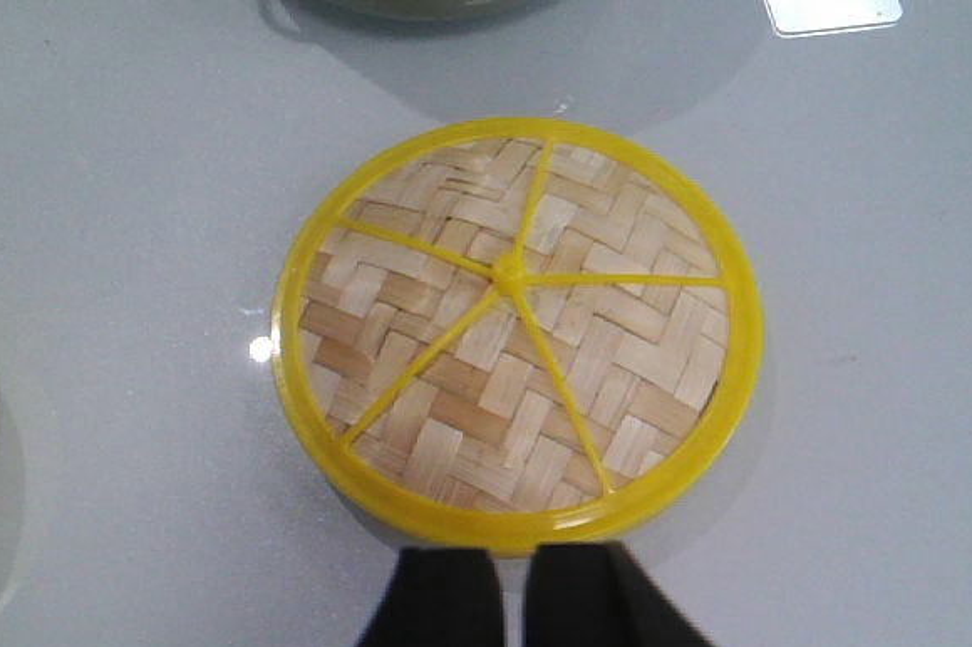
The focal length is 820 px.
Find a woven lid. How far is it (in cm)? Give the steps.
Position in the image: (517, 322)
Opposite edges: (277, 378), (753, 288)
Size in the image = √((753 − 277)² + (378 − 288)²) = 484 px
Physical size ≈ 22.0 cm
Distance = focal length × physical size / size in the image = 820 × 22.0 / 484 = 37.3 cm
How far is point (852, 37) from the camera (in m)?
0.468
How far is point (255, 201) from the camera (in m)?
0.436
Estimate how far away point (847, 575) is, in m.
0.343
